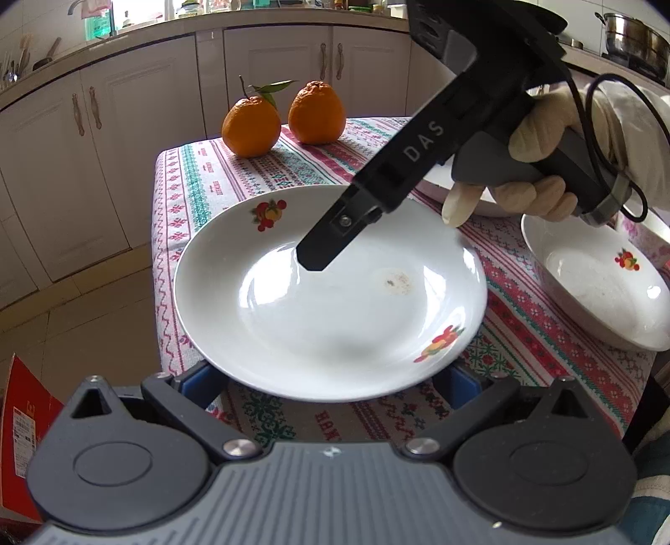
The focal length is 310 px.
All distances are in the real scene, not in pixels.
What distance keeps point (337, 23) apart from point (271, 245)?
3.435 feet

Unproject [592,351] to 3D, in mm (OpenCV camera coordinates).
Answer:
(182, 48, 157)

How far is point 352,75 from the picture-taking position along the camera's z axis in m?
0.975

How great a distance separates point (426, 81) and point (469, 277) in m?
1.200

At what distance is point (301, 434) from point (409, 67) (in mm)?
1367

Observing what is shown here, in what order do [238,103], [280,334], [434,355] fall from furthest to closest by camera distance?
[238,103] > [280,334] > [434,355]

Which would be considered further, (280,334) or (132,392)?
(280,334)

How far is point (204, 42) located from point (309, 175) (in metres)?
0.771

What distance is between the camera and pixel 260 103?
0.335 metres

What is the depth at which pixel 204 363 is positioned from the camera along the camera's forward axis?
0.115 metres

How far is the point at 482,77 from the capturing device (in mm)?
102

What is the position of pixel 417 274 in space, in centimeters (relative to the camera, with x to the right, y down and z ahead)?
(5.5, -0.5, 19.6)

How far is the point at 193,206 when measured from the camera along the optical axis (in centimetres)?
27.6

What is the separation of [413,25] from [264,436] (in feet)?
0.819

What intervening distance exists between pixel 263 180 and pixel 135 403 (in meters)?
0.278

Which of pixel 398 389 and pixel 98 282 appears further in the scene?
pixel 98 282

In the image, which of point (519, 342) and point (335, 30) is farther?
point (335, 30)

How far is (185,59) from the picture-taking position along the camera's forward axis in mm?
675

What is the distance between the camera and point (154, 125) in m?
0.761

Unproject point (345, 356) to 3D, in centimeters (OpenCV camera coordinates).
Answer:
(0.7, 3.7, 15.2)

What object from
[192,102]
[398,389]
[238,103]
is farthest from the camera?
[192,102]

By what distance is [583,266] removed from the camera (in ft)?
0.720

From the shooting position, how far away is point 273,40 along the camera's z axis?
0.766 metres
